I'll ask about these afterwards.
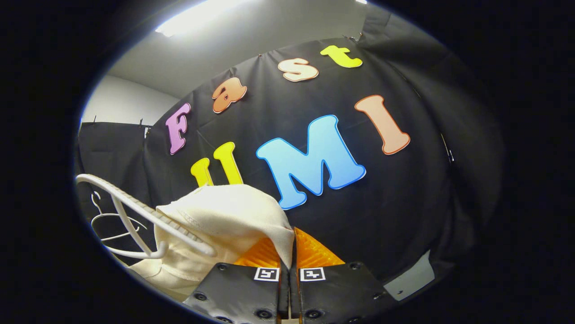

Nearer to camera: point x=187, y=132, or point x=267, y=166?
point x=267, y=166
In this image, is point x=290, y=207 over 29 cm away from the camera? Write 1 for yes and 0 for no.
1
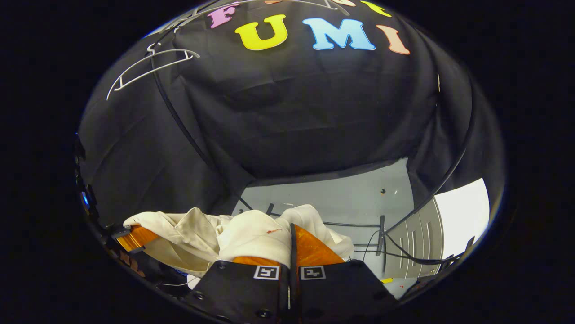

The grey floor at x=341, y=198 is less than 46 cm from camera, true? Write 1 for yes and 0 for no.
0
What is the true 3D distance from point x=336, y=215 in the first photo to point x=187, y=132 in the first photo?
about 91.0 cm
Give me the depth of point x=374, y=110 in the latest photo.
about 74.3 cm
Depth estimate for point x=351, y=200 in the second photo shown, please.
about 102.5 cm
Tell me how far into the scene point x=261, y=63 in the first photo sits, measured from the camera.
about 61.7 cm
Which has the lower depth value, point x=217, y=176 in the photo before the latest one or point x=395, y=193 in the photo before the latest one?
point x=395, y=193 in the photo before the latest one
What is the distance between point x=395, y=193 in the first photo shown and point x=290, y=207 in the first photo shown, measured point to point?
about 44.2 cm
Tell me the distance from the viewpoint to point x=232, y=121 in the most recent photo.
about 89.8 cm
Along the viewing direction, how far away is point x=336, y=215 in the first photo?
about 50.0 cm
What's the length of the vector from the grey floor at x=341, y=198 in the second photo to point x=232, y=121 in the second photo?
about 105.4 cm
